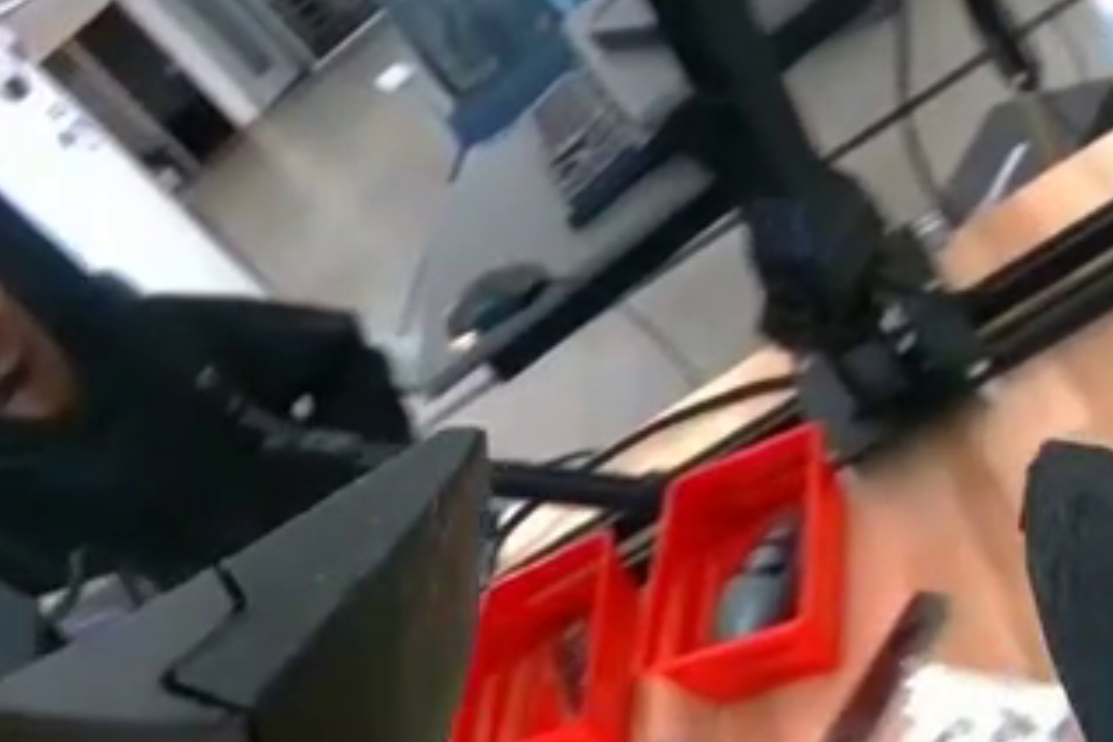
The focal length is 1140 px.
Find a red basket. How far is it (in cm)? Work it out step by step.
Location: (768, 484)
Edge pixels: (739, 699), (753, 448)
Apparent size = sqrt((753 - 739)^2 + (699 - 448)^2) = 251 px
Real size ≈ 15.4 cm
Distance = focal length * real size / apparent size = 1140 * 15.4 / 251 = 69.9 cm
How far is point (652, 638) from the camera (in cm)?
65.5
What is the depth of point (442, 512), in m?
0.088
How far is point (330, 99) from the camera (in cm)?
463.9
